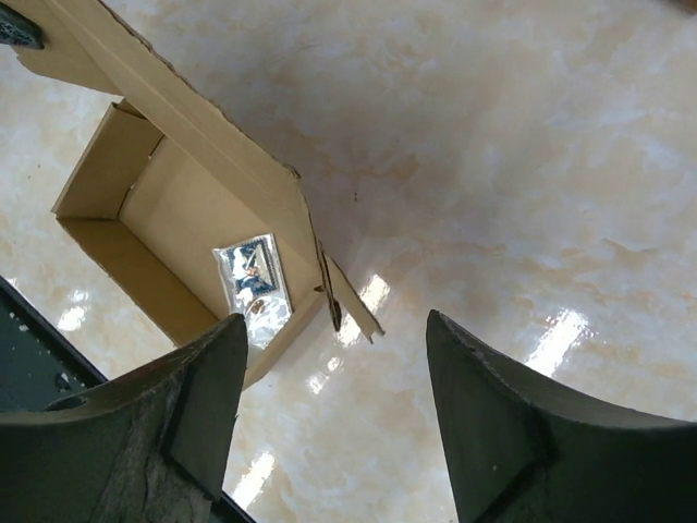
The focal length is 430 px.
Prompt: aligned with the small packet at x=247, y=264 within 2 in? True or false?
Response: false

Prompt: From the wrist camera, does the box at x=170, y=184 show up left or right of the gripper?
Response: Left for the box at x=170, y=184.

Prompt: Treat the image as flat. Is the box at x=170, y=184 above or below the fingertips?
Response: The box at x=170, y=184 appears above the fingertips in the image.

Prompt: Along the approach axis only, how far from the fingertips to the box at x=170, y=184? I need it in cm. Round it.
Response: 18 cm more.

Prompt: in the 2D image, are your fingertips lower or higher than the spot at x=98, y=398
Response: In the 2D image, the fingertips appear higher than the spot at x=98, y=398.

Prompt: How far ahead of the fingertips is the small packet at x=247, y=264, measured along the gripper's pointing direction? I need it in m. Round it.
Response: Approx. 0.12 m.

